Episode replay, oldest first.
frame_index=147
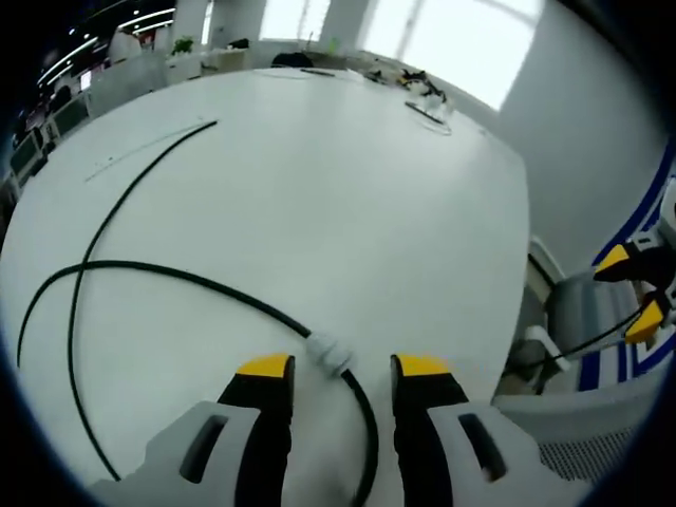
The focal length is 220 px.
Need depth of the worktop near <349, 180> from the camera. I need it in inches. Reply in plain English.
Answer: About 10.6 in.
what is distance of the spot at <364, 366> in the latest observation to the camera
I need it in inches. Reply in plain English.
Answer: About 5.6 in from the camera.
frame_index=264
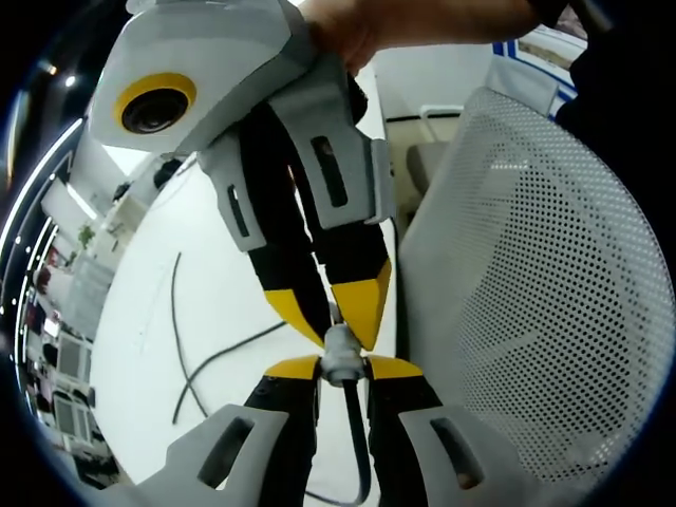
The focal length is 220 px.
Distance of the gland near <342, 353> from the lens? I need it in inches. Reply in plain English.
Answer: Depth: 3.9 in.
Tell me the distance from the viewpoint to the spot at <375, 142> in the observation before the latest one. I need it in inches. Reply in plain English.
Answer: I'd estimate 14.2 in.
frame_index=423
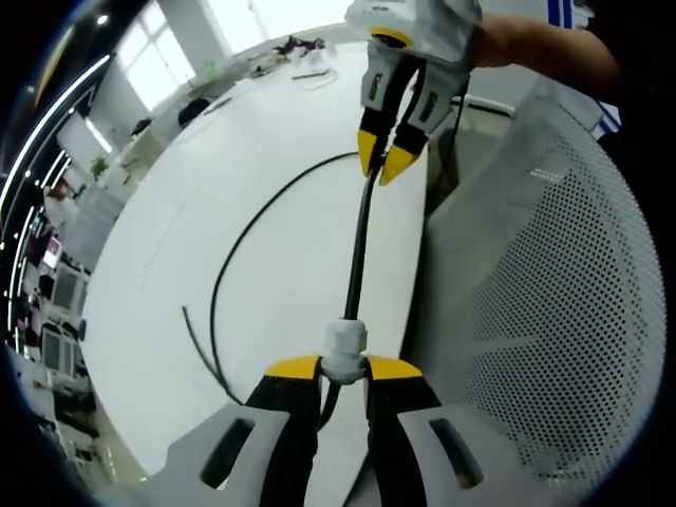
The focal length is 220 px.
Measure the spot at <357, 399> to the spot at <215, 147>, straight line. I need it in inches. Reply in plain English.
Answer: It comes to 29.8 in.
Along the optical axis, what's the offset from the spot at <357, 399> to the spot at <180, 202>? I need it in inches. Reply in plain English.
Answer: by 10.2 in
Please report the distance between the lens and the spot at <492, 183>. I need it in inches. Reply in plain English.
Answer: Its depth is about 6.4 in.
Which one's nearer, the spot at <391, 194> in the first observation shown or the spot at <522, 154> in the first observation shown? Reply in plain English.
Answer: Pretty sure it's the spot at <391, 194> in the first observation shown.
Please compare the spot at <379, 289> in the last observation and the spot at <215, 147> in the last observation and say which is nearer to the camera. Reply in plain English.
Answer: The spot at <379, 289> in the last observation sits closer.
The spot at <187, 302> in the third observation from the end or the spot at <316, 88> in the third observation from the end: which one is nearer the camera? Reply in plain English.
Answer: I'd say the spot at <187, 302> in the third observation from the end.
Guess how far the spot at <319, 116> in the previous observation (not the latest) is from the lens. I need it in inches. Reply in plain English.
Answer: It's roughly 2.5 in from the lens.
